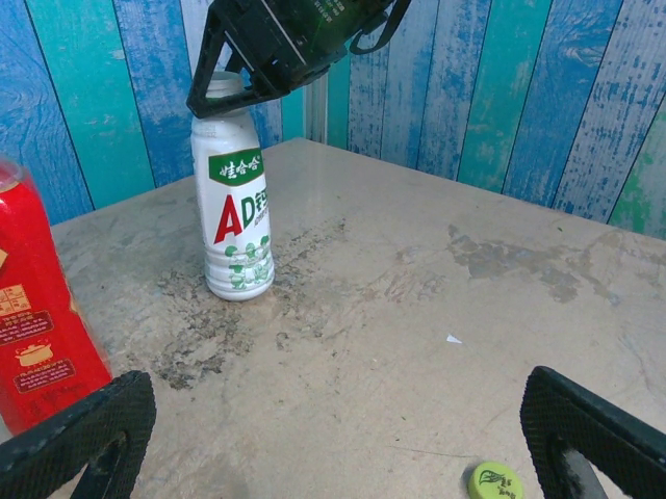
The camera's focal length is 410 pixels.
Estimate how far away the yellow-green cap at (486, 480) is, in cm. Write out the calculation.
True span ≈ 3.1 cm
Endpoints: (468, 480), (519, 480)
Apparent span = 519 - 468 = 51 px
Distance from the camera = focal length × true span / apparent span = 410 × 3.1 / 51 = 24.9 cm
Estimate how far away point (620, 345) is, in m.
0.36
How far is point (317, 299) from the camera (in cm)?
39.9
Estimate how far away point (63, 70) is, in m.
0.47
